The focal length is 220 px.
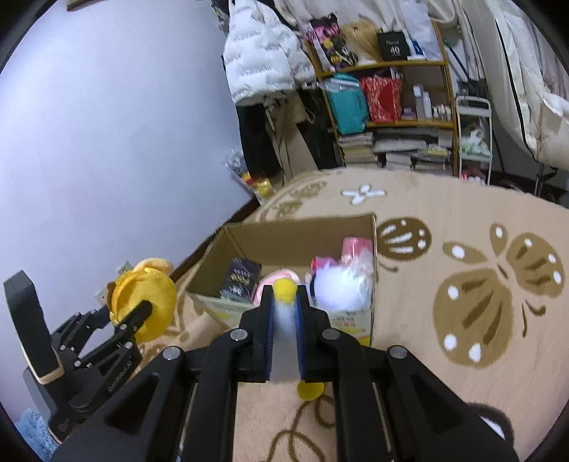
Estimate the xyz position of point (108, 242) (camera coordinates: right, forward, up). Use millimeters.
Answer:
(-891, 850, -34)

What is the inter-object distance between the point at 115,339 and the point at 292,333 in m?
0.159

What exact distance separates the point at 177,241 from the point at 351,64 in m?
1.386

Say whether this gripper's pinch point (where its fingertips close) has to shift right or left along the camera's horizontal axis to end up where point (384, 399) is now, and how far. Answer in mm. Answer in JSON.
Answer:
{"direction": "right", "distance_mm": 34}

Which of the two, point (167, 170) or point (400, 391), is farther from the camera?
point (167, 170)

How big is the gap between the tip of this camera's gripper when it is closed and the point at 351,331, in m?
0.135

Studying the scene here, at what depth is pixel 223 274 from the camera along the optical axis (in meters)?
0.360

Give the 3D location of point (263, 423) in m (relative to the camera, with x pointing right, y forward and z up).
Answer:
(-0.026, 0.203, -0.240)

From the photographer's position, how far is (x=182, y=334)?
0.350 meters

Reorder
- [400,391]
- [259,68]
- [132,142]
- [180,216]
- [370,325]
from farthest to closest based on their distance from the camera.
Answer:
[180,216] → [132,142] → [259,68] → [370,325] → [400,391]

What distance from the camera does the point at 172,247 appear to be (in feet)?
3.780

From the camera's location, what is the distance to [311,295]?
23.3 centimetres

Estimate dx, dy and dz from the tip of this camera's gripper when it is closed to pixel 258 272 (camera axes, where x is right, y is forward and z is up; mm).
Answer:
(-40, 197, -19)

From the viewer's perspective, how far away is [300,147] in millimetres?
1187

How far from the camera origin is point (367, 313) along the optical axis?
0.599 ft

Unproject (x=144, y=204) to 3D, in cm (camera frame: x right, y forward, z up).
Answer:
(-73.1, 98.0, 16.5)

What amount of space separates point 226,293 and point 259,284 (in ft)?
0.177

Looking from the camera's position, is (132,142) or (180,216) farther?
(180,216)

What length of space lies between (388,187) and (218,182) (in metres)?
1.069

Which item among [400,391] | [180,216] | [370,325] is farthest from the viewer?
[180,216]

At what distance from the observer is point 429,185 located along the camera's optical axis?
45.2cm

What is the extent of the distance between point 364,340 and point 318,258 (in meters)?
0.140

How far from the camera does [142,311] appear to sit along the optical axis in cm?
17.9

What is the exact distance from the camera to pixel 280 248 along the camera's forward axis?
37.0 cm

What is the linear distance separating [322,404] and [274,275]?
0.650ft

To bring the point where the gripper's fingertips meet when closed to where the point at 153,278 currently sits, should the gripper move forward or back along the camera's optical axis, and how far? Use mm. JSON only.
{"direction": "forward", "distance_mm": 74}

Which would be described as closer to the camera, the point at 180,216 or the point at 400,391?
the point at 400,391
